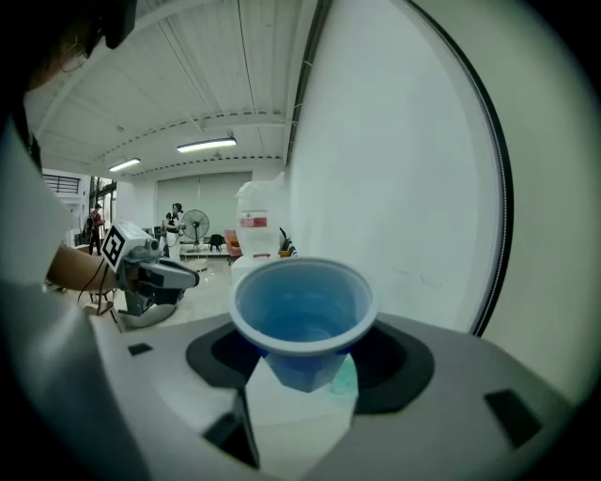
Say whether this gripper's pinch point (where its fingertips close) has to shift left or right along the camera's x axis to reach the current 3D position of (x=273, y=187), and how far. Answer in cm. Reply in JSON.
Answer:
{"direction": "left", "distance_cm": 17.7}

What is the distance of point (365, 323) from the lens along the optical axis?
6.1cm

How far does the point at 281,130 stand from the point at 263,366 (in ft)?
10.515

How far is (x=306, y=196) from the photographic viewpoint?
1.255 metres

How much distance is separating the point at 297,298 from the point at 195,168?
196.16 inches

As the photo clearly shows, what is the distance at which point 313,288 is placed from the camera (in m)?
0.108

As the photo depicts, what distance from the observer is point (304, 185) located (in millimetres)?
1337

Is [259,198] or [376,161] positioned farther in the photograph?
[259,198]

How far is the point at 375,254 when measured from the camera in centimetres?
33.6

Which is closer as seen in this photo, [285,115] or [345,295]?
[345,295]

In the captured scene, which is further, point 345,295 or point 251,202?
point 251,202

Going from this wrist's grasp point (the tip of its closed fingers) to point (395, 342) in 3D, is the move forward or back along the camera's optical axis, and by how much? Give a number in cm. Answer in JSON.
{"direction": "back", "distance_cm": 5.0}

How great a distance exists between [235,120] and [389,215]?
2.797 m

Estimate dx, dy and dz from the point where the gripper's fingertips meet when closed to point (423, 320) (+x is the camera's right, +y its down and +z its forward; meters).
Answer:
(0.212, 0.092, 0.075)

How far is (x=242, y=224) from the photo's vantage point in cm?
81.8

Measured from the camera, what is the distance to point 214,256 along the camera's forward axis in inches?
144.25

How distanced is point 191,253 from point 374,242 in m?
4.201

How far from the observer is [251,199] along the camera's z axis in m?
0.786

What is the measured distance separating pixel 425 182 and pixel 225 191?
4.495 meters

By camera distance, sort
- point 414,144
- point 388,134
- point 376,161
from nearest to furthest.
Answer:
point 414,144
point 388,134
point 376,161

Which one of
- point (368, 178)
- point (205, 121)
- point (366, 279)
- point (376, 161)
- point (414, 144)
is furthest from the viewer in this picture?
point (205, 121)

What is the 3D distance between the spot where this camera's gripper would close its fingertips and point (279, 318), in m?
0.022

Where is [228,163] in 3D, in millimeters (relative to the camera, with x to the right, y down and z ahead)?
(-2188, -2116, 3509)

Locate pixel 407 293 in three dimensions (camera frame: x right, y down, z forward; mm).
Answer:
(197, 108, 228)

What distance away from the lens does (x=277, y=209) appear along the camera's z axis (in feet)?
2.846

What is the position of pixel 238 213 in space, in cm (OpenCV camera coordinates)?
(-40.9, -14.9, 82.6)

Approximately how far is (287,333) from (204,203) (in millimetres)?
4693
